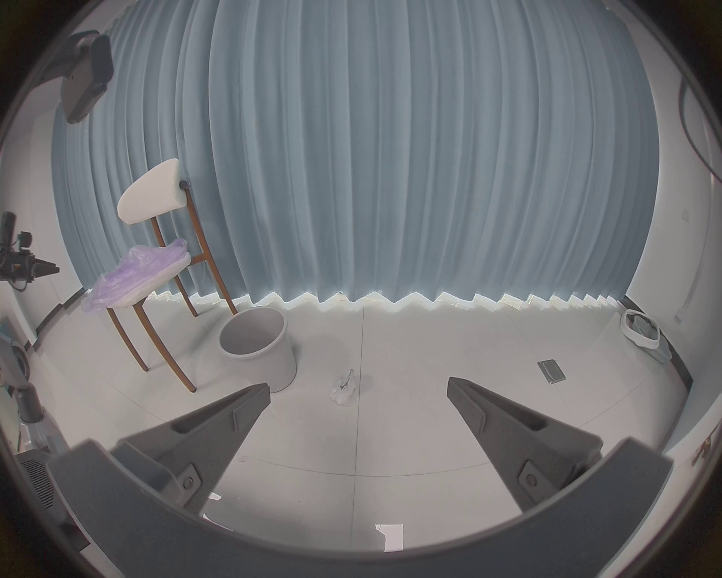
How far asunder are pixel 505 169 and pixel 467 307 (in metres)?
0.675

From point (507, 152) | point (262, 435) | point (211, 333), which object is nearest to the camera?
point (262, 435)

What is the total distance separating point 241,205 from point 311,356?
2.467 feet

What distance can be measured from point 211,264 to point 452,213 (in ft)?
3.416

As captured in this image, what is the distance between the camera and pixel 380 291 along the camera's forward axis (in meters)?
1.009

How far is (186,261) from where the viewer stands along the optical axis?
572 mm

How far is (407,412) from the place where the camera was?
1.772 feet

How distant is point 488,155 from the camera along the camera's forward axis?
0.586m

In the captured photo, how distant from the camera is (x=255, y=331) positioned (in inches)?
26.07

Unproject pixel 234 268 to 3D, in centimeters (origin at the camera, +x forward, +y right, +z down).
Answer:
(95.8, -68.5, -12.2)

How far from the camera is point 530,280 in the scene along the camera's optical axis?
848mm

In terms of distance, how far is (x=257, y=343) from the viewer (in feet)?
2.230

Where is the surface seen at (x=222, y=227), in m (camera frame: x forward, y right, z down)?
(0.834, -0.684, -0.318)

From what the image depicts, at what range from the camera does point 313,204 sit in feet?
2.450

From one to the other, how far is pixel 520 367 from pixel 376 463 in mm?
642

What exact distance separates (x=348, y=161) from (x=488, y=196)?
1.939 feet

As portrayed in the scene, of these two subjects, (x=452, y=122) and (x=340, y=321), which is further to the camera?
(x=340, y=321)

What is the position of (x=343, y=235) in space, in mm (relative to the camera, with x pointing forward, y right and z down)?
(834, -66, -242)

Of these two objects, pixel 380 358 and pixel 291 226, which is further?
pixel 291 226

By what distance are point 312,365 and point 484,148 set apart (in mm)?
1081

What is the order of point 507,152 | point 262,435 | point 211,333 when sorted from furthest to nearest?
point 211,333, point 507,152, point 262,435

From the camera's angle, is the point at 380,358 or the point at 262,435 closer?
the point at 262,435

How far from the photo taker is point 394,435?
482mm
